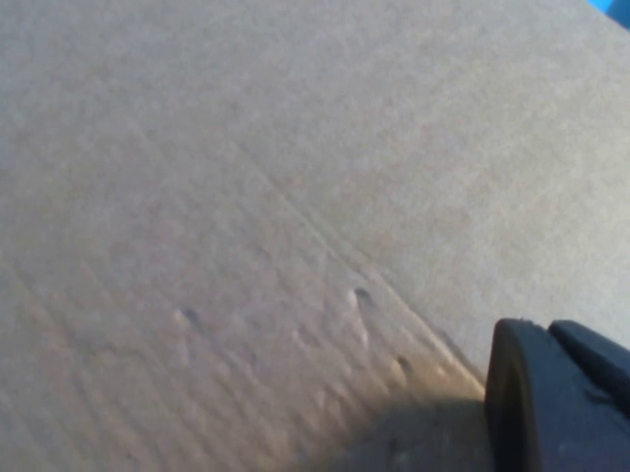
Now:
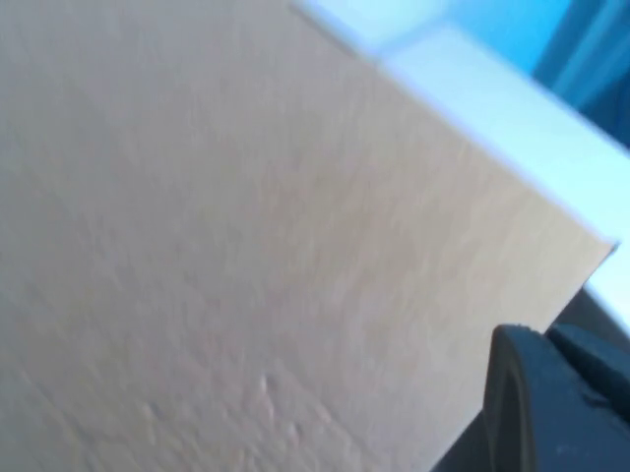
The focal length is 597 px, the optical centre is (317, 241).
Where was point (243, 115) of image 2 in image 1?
out of view
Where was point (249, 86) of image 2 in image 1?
out of view
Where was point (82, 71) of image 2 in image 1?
out of view
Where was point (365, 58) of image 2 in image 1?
out of view
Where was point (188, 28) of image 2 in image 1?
out of view
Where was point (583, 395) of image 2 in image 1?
on the gripper
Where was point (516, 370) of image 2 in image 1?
on the gripper
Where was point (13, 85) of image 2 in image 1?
out of view
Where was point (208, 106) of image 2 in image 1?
out of view
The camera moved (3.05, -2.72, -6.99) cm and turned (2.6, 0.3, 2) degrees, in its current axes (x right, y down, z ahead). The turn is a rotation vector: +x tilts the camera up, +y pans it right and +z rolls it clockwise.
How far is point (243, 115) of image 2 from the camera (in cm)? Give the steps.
Match in image 1: out of view, so can't triangulate
Depth by eye ≈ 28.7 cm
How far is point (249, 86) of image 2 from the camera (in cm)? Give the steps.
Match in image 1: out of view, so can't triangulate
Depth by eye ≈ 30.0 cm
